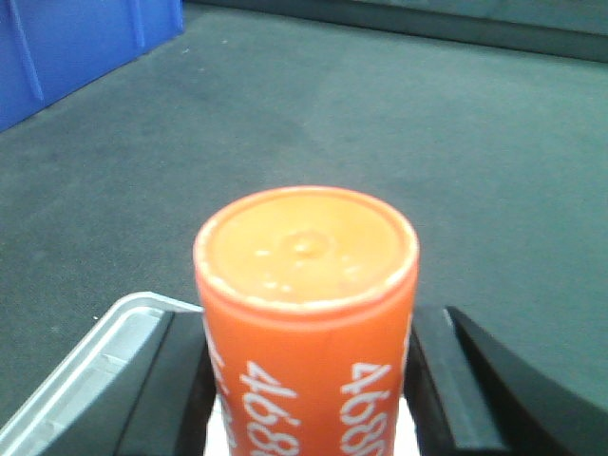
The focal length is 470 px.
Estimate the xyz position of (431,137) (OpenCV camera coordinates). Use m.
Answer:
(0.141, -0.083, 0.522)

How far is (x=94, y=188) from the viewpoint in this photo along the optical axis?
41.1cm

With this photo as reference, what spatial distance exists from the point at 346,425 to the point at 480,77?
67.3 centimetres

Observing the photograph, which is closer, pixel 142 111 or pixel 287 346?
pixel 287 346

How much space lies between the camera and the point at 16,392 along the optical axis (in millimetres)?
255

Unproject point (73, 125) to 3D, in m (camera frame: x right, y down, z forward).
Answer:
(-0.242, -0.090, 0.498)

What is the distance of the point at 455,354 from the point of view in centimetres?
9.2

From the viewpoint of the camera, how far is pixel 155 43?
690 mm

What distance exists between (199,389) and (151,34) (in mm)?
684

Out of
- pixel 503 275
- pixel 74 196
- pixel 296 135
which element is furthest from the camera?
pixel 296 135

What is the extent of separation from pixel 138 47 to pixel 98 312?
1.532ft

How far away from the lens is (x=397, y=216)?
0.093 metres

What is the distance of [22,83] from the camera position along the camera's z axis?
484mm

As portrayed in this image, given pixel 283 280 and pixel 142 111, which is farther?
pixel 142 111

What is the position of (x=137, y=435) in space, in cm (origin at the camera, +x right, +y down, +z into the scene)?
(-2.5, 3.3, 7.0)

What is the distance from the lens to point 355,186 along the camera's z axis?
1.429 ft

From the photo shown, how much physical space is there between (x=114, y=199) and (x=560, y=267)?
0.360m

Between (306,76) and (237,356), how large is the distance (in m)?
0.600

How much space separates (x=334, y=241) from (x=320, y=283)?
0.012m

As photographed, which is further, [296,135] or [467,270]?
[296,135]

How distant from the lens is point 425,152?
49.4cm

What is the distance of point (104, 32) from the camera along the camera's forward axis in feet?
1.911

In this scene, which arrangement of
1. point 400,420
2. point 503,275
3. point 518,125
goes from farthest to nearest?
point 518,125
point 503,275
point 400,420
